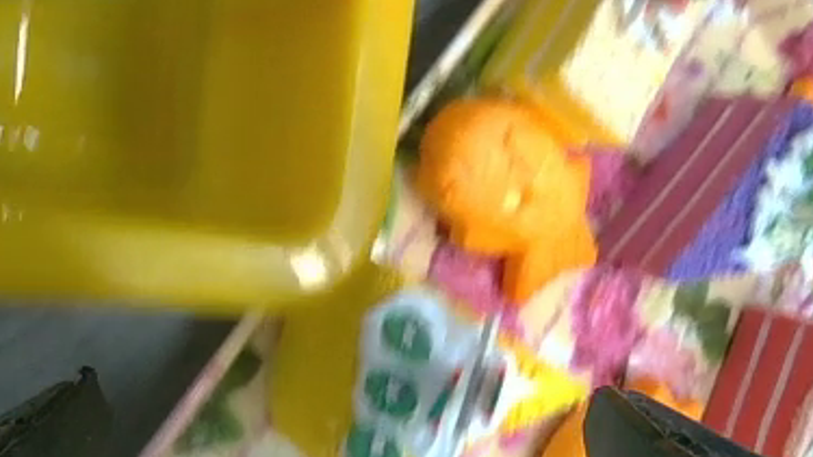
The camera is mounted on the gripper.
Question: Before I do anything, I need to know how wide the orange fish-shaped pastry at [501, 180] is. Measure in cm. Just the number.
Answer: 3

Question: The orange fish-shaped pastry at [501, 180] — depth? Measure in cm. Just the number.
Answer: 20

